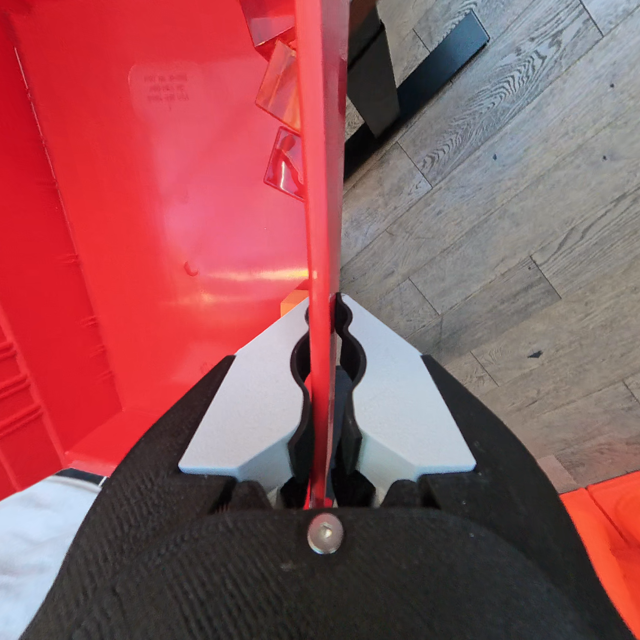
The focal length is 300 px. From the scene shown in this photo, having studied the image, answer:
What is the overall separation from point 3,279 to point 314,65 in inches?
8.36

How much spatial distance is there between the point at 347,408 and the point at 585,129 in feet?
3.422

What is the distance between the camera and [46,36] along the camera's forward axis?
167 mm

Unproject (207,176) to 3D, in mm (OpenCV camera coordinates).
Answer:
(-63, -81, 175)

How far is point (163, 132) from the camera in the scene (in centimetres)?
17.2

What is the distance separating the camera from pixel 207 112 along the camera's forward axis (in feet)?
0.534

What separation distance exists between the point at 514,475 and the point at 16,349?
0.259 m

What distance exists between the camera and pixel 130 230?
0.649 ft

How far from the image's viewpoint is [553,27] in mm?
682

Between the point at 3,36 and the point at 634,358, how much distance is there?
1.344 m

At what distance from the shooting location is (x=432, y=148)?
836 millimetres

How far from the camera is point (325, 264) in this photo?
90mm

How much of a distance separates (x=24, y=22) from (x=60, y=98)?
0.111 feet

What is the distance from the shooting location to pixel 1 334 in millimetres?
185

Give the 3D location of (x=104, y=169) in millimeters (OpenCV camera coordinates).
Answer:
(-128, -90, 187)

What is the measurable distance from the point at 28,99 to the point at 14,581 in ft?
1.093

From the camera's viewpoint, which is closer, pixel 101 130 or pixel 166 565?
pixel 166 565

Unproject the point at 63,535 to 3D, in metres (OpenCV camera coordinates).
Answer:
(-0.309, 0.261, 0.376)

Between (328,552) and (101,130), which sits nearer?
(328,552)

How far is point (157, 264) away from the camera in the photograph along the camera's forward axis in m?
0.202
